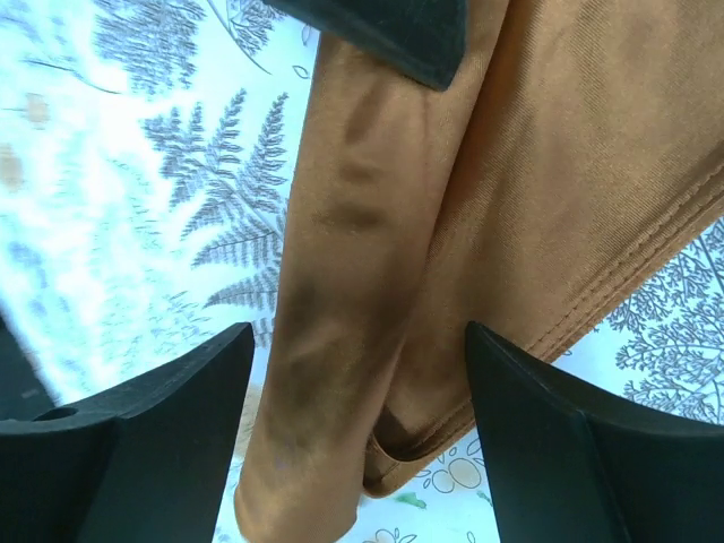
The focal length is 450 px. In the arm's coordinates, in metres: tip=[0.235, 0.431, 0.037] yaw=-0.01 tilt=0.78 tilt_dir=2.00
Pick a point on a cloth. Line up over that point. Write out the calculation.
Cloth: at (511, 200)
Spot straight below the gripper: (358, 333)
Gap right in the picture: about 0.046 m
Gap up in the picture: about 0.044 m
Picture right, in the arm's axes = (cos(yaw), sin(yaw)) = (cos(-0.01), sin(-0.01)) = (1.000, -0.010)
Picture up, in the arm's axes = (-sin(yaw), cos(yaw)) = (0.010, 1.000)
Move = gap right * picture right + gap up * picture up = 0.046 * (1.000, -0.010) + 0.044 * (0.010, 1.000) = (0.046, 0.044) m
Target = tip + move = (0.235, 0.431) + (0.046, 0.044) = (0.281, 0.475) m
Length of the move = sqrt(0.046^2 + 0.044^2) = 0.064 m
Lined up before moving (within 0.02 m)? 0.064 >= 0.02, so no
